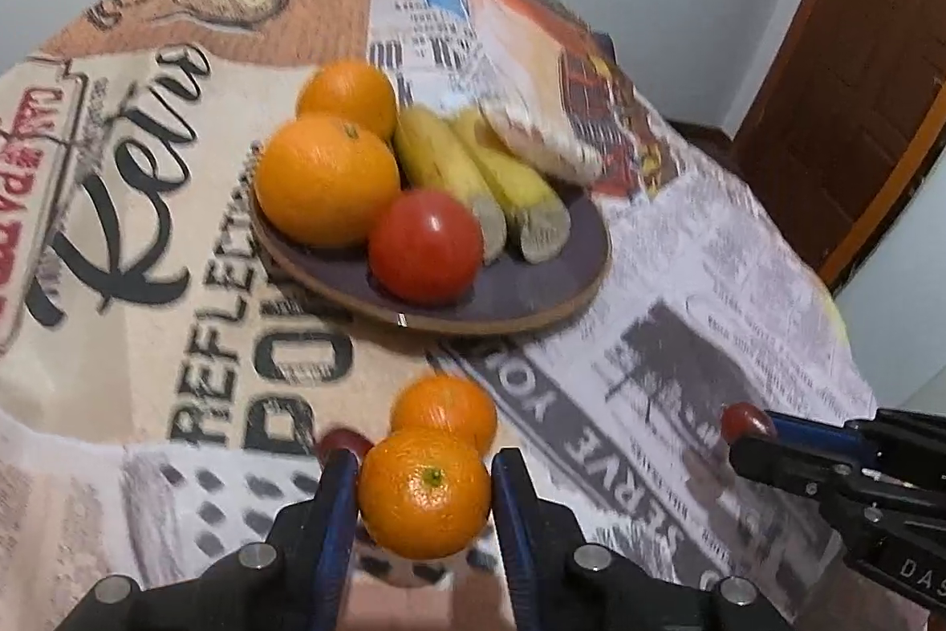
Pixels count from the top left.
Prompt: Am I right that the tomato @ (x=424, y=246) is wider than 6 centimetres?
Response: No

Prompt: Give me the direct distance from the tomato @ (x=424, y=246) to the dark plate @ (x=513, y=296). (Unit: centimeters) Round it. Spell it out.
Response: Six centimetres

